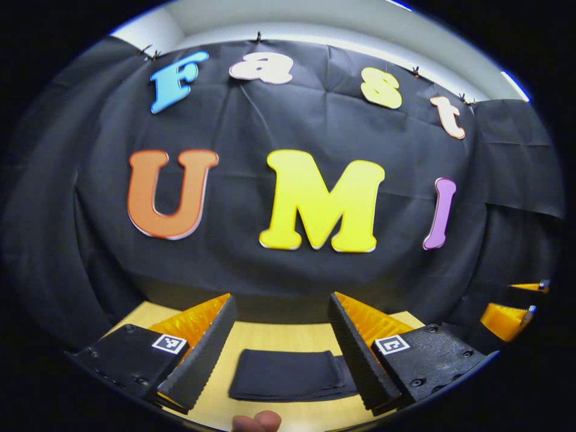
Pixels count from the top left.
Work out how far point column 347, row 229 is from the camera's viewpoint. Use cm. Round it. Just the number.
53

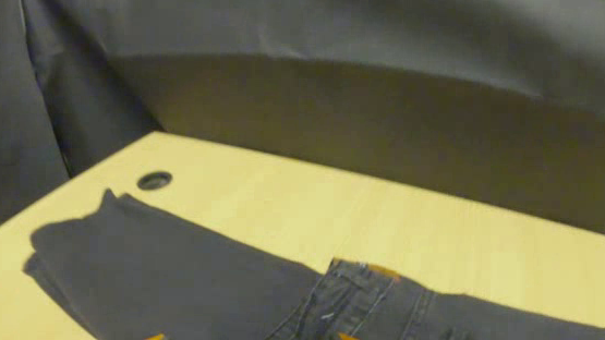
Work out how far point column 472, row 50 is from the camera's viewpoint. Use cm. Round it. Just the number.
36

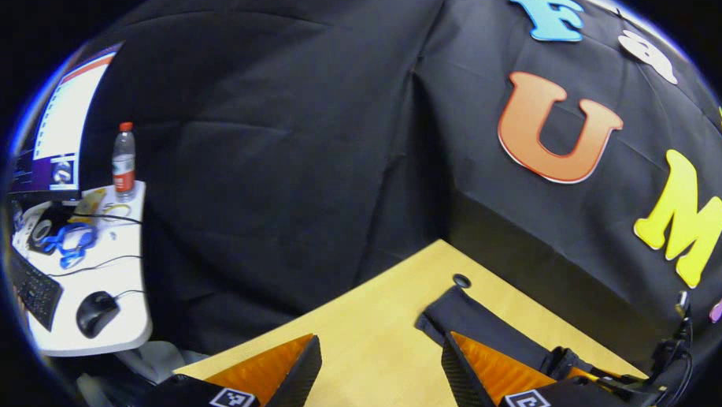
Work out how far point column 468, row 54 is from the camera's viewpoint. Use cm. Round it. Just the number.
58

